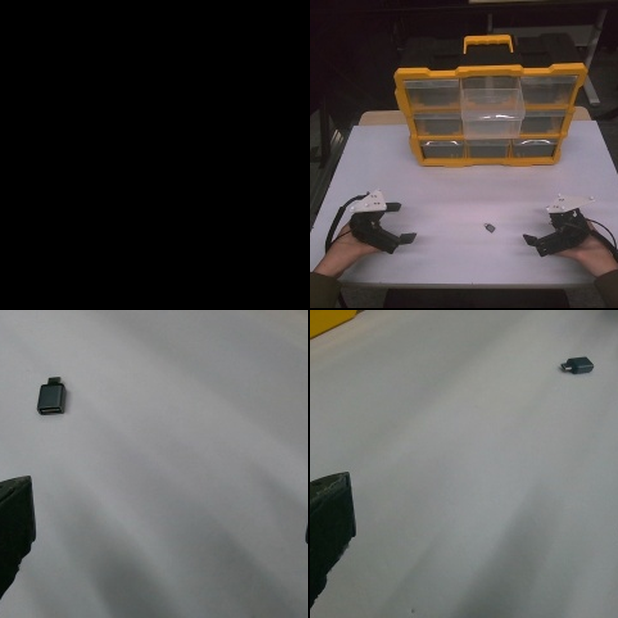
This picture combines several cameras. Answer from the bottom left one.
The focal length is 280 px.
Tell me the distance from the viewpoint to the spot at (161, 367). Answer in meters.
0.180 meters.

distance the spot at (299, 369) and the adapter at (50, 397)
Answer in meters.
0.154 meters.

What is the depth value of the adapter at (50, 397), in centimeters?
15.9 centimeters.

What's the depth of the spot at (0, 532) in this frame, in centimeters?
6.6 centimeters.

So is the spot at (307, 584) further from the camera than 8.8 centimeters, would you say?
Yep.

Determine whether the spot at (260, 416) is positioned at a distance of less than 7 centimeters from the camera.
Nope.

